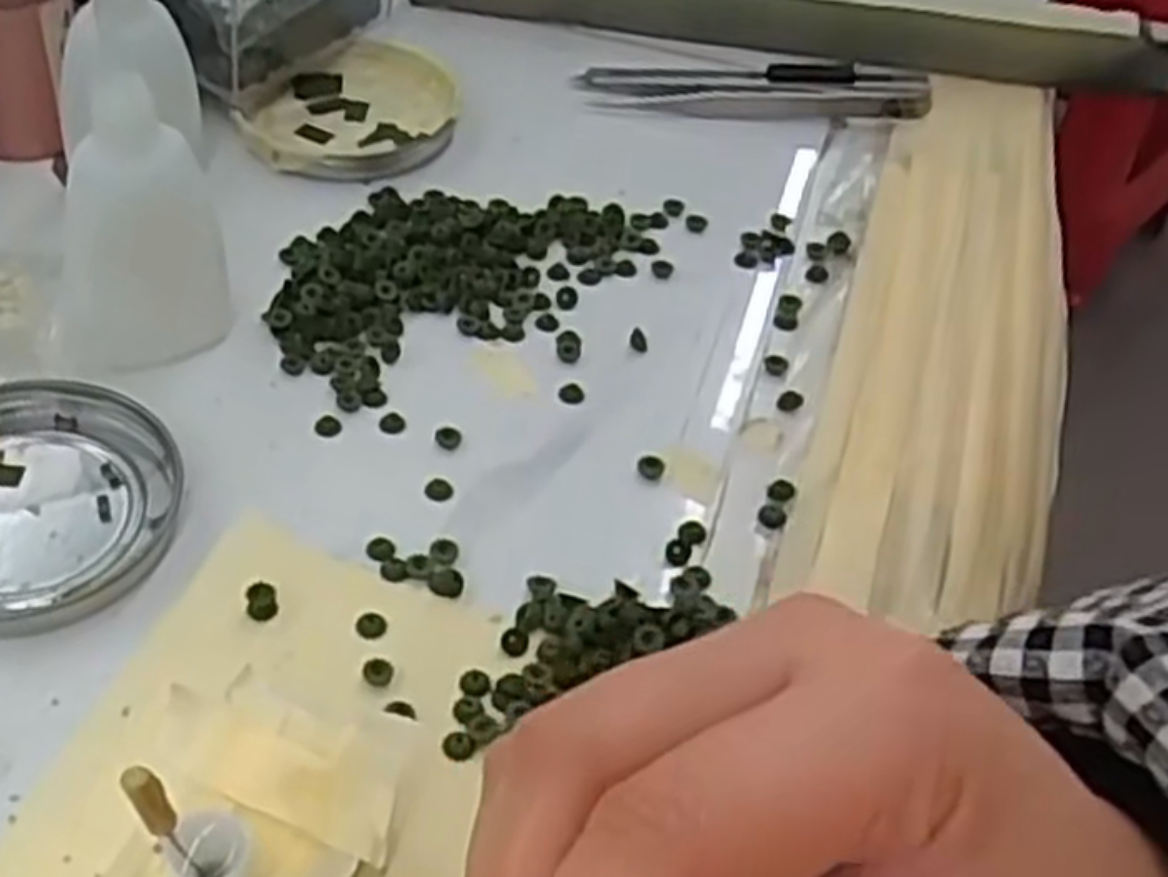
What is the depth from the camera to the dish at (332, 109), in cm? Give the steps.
Edge pixels: (229, 113), (461, 113)
True span across the line of sight ~ 8.3 cm
Apparent span = 461 - 229 = 232 px
Focal length ~ 1250 px
Distance from the camera = focal length * true span / apparent span = 1250 * 8.3 / 232 = 44.7 cm
